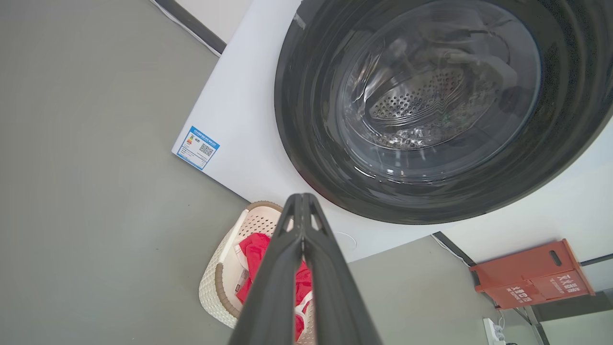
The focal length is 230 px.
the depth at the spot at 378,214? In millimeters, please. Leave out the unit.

543

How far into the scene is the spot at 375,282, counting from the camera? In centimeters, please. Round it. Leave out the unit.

86

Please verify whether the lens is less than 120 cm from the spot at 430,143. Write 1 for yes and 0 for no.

1

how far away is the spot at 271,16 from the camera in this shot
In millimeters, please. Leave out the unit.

343

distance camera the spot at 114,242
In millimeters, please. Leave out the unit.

432

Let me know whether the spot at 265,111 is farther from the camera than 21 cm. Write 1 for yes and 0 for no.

1

